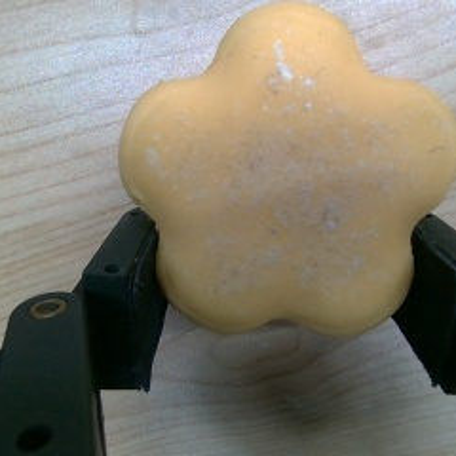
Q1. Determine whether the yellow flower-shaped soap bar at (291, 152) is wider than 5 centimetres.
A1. yes

